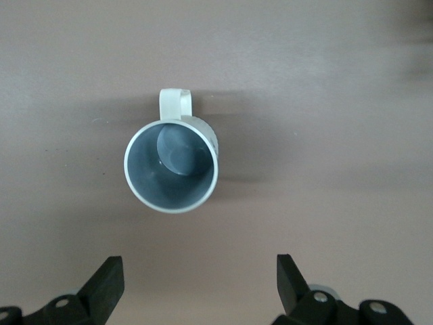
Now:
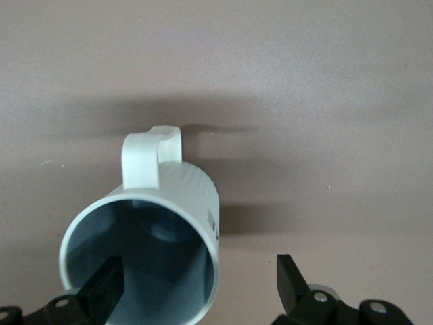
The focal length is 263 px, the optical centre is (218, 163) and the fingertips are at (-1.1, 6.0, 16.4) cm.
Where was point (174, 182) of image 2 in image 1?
[189, 120]
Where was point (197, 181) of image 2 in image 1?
[203, 123]
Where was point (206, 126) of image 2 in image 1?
[207, 91]
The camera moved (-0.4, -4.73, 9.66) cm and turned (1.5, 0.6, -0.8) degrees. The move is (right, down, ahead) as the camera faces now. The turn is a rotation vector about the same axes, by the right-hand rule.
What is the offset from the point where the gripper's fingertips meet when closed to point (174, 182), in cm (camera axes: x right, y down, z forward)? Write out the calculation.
In image 1: (189, 120)
Lens distortion: small
With the camera's turn undone = (189, 120) rotated by (-1.5, -0.6, 0.8) degrees = (187, 127)
Parallax in y = 127 − 182 = -55 px
Pixels from centre = 127 − 163 = -36 px
Depth = (focal length × move down − pixels from centre × move ahead) / parallax = (263 × (-4.73) − (-36) × 9.66) / (-55) = (-1243.99 − (-347.76)) / (-55) = -896.23 / (-55) = 16.3 cm
Right of the camera = (x − centre x) × depth / focal length = (174 − 218) × 16.3 / 263 = -2.7 cm
Down from the camera = (y − centre y) × depth / focal length = (182 − 163) × 16.3 / 263 = 1.2 cm
From the fingertips = (right, down, depth) − fingertips = (-2.7, 1.2, 16.3) − (-1.1, 6.0, 16.4) = (-1.6, -4.8, -0.1) cm
Is that point where the fingertips would close? no
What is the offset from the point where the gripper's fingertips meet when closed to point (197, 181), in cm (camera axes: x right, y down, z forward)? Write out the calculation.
In image 1: (203, 123)
Lens distortion: small
With the camera's turn undone = (203, 123) rotated by (-1.5, -0.6, 0.8) degrees = (201, 130)
Parallax in y = 130 − 181 = -51 px
Pixels from centre = 130 − 163 = -33 px
Depth = (focal length × move down − pixels from centre × move ahead) / parallax = (263 × (-4.73) − (-33) × 9.66) / (-51) = (-1243.99 − (-318.78)) / (-51) = -925.21 / (-51) = 18.1 cm
Right of the camera = (x − centre x) × depth / focal length = (197 − 218) × 18.1 / 263 = -1.4 cm
Down from the camera = (y − centre y) × depth / focal length = (181 − 163) × 18.1 / 263 = 1.2 cm
From the fingertips = (right, down, depth) − fingertips = (-1.4, 1.2, 18.1) − (-1.1, 6.0, 16.4) = (-0.3, -4.8, 1.7) cm
Is that point where the fingertips would close? no
